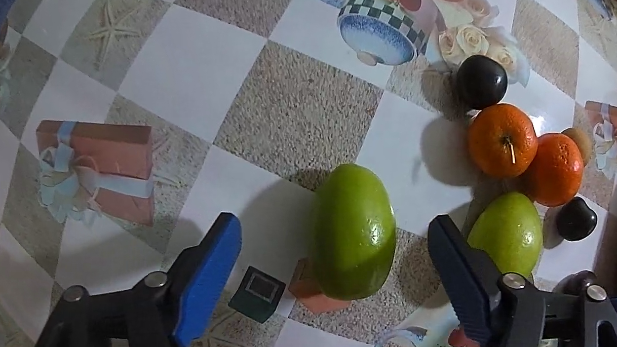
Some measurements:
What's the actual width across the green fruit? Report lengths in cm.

3.4 centimetres

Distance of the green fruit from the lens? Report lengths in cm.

11.0 centimetres

